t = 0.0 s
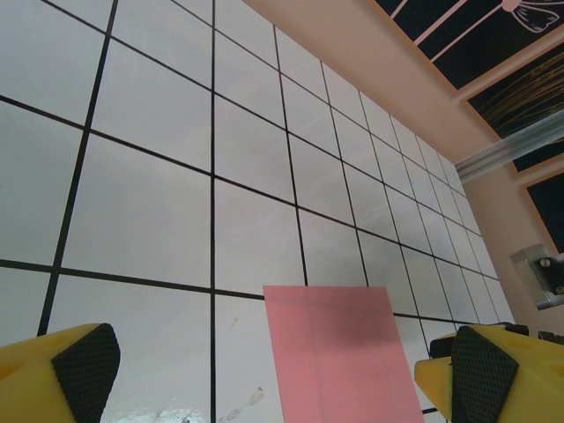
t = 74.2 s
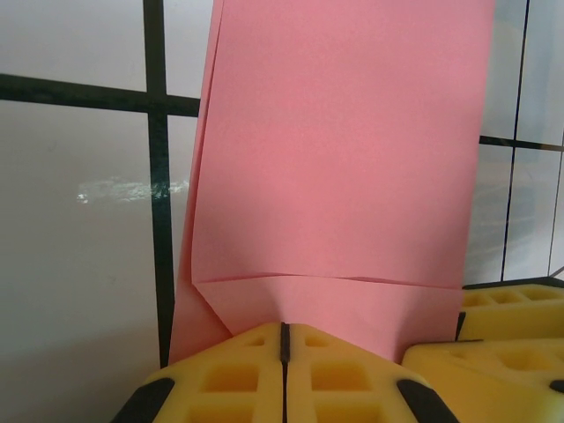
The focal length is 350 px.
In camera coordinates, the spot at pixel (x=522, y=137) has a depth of 200mm.
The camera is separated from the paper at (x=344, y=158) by 104mm.
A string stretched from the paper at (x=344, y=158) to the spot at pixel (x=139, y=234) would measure 62mm.
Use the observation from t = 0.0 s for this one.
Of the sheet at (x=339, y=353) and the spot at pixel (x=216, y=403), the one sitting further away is the sheet at (x=339, y=353).
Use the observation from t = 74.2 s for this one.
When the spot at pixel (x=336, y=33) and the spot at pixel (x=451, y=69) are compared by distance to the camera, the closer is the spot at pixel (x=336, y=33).
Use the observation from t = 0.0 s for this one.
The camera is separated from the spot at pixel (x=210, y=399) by 217mm.
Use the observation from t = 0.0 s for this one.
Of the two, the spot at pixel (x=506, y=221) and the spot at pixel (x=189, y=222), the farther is the spot at pixel (x=506, y=221).
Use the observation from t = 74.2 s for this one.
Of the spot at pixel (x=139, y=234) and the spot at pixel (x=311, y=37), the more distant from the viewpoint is the spot at pixel (x=311, y=37).
